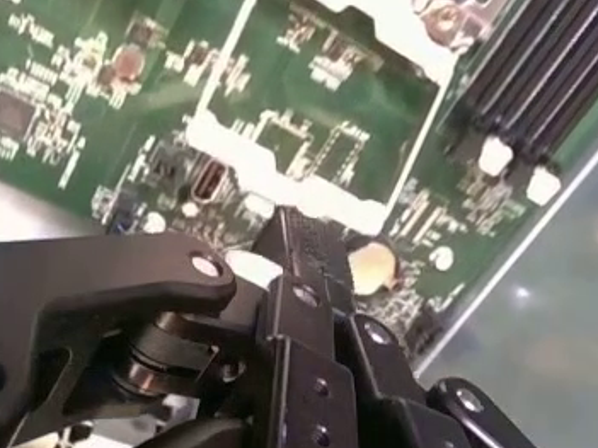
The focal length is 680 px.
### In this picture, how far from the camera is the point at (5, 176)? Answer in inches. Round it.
8 in.

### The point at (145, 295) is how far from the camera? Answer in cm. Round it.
10 cm.

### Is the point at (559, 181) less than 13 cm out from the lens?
No.

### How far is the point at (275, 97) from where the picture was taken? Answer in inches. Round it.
8 in.

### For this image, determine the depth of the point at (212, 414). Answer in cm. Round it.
11 cm.

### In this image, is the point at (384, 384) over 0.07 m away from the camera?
Yes.

